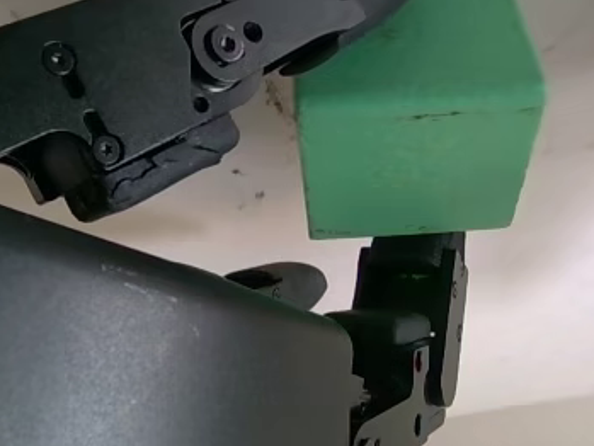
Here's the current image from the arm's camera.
(1) With pixel (319, 63) as zero, what's the depth of pixel (538, 295)?
Solution: It's 278 mm farther away.
(2) With pixel (189, 441) as zero, what's the depth of pixel (404, 96)?
Solution: It's 43 mm farther away.
(3) With pixel (77, 416) as zero, what's the depth of pixel (111, 182)?
Solution: It's 26 mm farther away.
(4) How far does pixel (538, 295) sit from pixel (189, 441)?
Solution: Estimated: 354 mm.
(5) What's the depth to pixel (387, 114)?
Solution: Close to 120 mm.
(6) How far are pixel (387, 114) and pixel (404, 96) from each other?
Solution: Looks like 5 mm.
